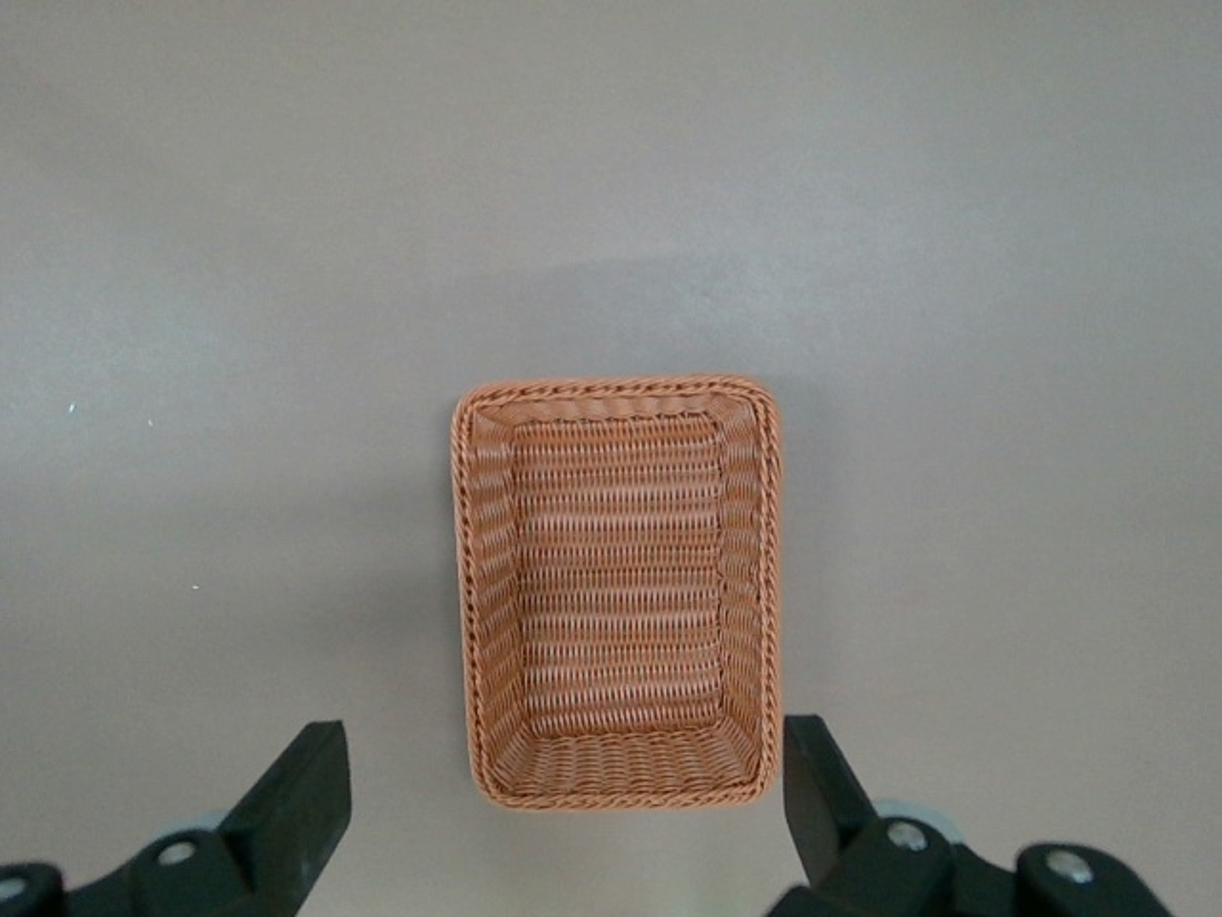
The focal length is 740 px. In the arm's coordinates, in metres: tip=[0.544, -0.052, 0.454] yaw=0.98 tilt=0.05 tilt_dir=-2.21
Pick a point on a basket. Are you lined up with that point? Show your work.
Basket: pixel (617, 501)
Spot straight below the gripper: (623, 472)
Offset right in the image: about -0.005 m
Offset up in the image: about -0.024 m
Image right, in the arm's axes = (cos(yaw), sin(yaw)) = (cos(0.98), sin(0.98)) = (0.557, 0.830)
Image up, in the arm's axes = (-sin(yaw), cos(yaw)) = (-0.830, 0.557)
Move = offset right * image right + offset up * image up = -0.005 * (0.557, 0.830) + (-0.024) * (-0.830, 0.557) = (0.017, -0.018) m
New position = tip + move = (0.544, -0.052) + (0.017, -0.018) = (0.561, -0.070) m
Length of the move = sqrt(0.017^2 + (-0.018)^2) = 0.025 m
Lined up (within 0.02 m)? 0.025 >= 0.02, so no
